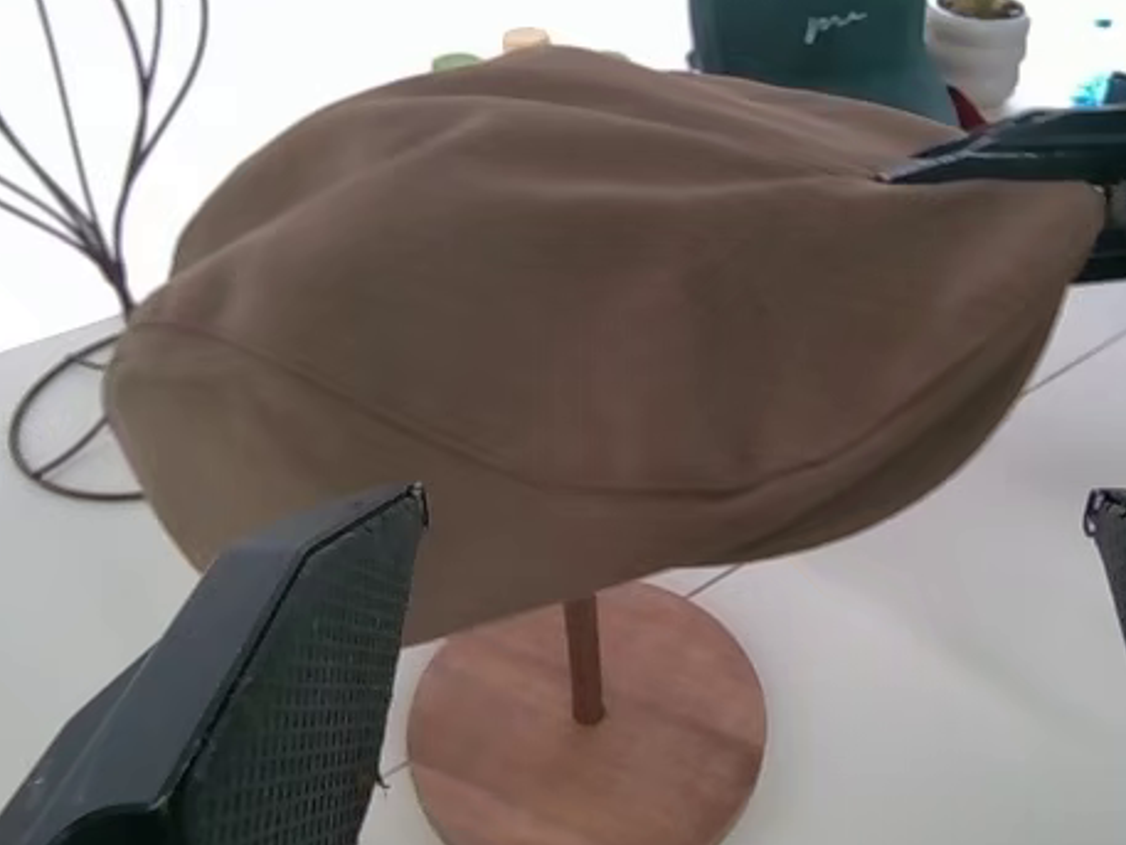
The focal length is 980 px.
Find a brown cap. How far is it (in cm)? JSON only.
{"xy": [597, 316], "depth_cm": 18.9}
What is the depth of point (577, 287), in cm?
19.0
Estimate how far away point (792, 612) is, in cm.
43.7
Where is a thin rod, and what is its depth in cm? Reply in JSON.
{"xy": [582, 659], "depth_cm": 36.2}
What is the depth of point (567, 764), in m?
0.368
